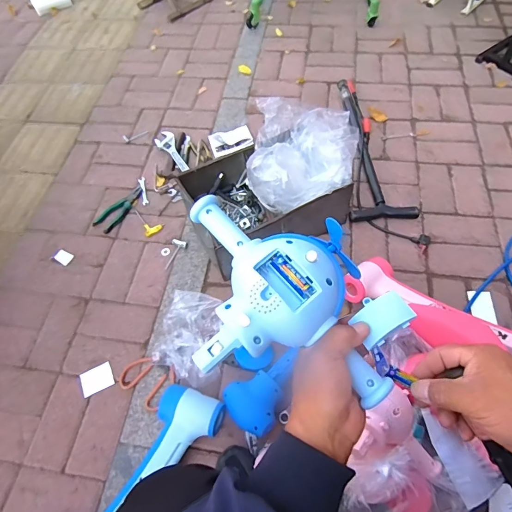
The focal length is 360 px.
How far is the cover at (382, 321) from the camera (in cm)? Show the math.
Edges: (363, 343), (412, 309)
Actual size across the line of sight ≈ 6.2 cm
Size in the image = √((412 - 363)² + (343 - 309)²) = 60 px
Depth = focal length · actual size / size in the image = 360 · 6.2 / 60 = 37.2 cm
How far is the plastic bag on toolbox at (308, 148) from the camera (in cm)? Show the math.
Edges: (282, 97), (282, 214)
Actual size across the line of sight ≈ 30.7 cm
Size in the image = 214 - 97 = 117 px
Depth = focal length · actual size / size in the image = 360 · 30.7 / 117 = 94.5 cm
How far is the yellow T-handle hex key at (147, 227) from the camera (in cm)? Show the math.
Edges: (135, 211), (163, 227)
Actual size across the line of sight ≈ 10.0 cm
Size in the image = √((163 - 135)² + (227 - 211)²) = 32 px
Depth = focal length · actual size / size in the image = 360 · 10.0 / 32 = 112.5 cm
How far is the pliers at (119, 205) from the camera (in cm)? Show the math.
Edges: (92, 226), (139, 186)
Actual size across the line of sight ≈ 19.5 cm
Size in the image = √((139 - 92)² + (226 - 186)²) = 62 px
Depth = focal length · actual size / size in the image = 360 · 19.5 / 62 = 113.2 cm
